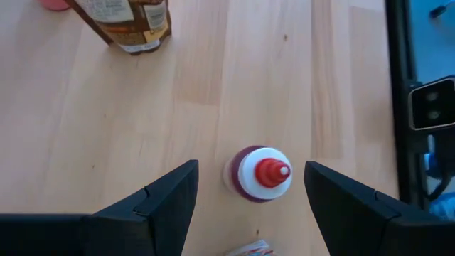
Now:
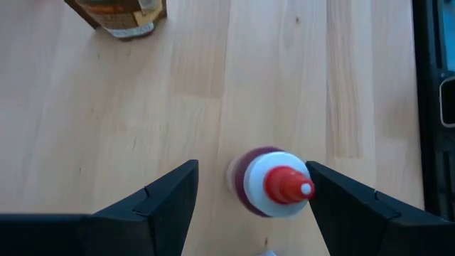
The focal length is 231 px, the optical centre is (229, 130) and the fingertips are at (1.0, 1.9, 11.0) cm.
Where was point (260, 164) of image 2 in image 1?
[251, 157]
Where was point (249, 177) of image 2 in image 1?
[242, 170]
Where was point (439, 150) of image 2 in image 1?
[411, 151]
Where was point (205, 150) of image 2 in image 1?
[204, 151]
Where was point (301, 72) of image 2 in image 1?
[289, 82]
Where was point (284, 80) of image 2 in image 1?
[274, 89]
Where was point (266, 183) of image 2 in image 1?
[256, 172]
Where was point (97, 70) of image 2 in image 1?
[109, 80]
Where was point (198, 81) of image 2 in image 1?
[198, 90]
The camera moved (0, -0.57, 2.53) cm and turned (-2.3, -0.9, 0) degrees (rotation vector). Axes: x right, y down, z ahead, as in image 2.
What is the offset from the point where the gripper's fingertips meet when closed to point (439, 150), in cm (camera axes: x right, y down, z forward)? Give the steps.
Match in image 1: (411, 151)
Lens distortion: small
Without the rotation = (411, 151) rotated by (2.3, 0.9, 0) degrees = (416, 142)
Parallax in x = 416 − 439 = -23 px
Pixels from centre = 416 − 229 = 187 px
Depth = (focal length × move right − pixels from centre × move ahead) / parallax = (231 × 0 − 187 × 2.53) / (-23) = (0 − 473.11) / (-23) = -473.11 / (-23) = 20.6 cm
Right of the camera ≈ 19.0 cm
Down from the camera ≈ 1.8 cm
From the fingertips = (right, down, depth) − fingertips = (19.0, 1.8, 20.6) − (1.0, 1.9, 11.0) = (18.0, -0.1, 9.6) cm
If I closed now, would that point be between the fingertips? no
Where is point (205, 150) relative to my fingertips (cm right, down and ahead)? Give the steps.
Match in image 1: (204, 151)
Lens distortion: small
Without the rotation = (204, 151) rotated by (2.3, 0.9, 0) degrees = (208, 142)
Parallax in y = 142 − 150 = -8 px, too small to triangulate
Depth by eye ≈ 19.0 cm
Right of the camera = (x − centre x) × depth / focal length = (205 − 229) × 19.0 / 231 = -2.0 cm
Down from the camera = (y − centre y) × depth / focal length = (150 − 130) × 19.0 / 231 = 1.6 cm
From the fingertips = (right, down, depth) − fingertips = (-2.0, 1.6, 19.0) − (1.0, 1.9, 11.0) = (-3.0, -0.3, 8.0) cm
If I closed now, would that point be between the fingertips? no
